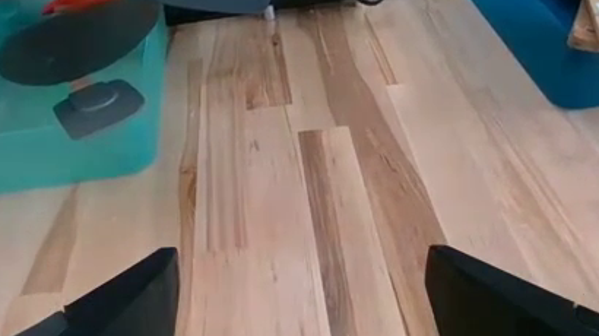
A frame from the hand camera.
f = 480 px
**Question:** Pixel [159, 288] and pixel [285, 197]: which of them is farther from the lens?
**Answer:** Pixel [285, 197]

**Question:** Tell me how far into the scene pixel [389, 209] sits, measured from the camera. Give it in centimeters.
**Answer:** 35.3 centimeters

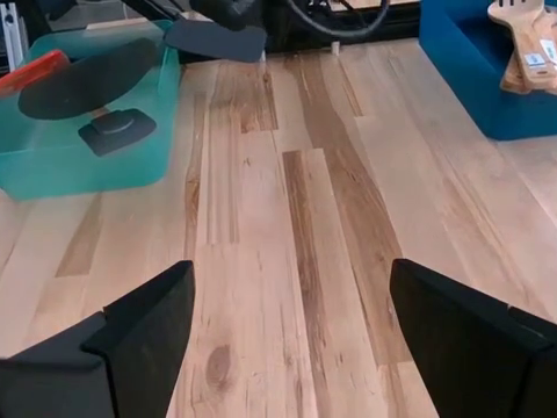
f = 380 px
**Question:** Pixel [386, 278] and pixel [400, 400]: which of them is farther from the lens?
**Answer:** Pixel [386, 278]

**Question:** Tell me how far into the scene pixel [102, 106] sits, measured from the camera. Give it in centimeters.
**Answer:** 36.5 centimeters

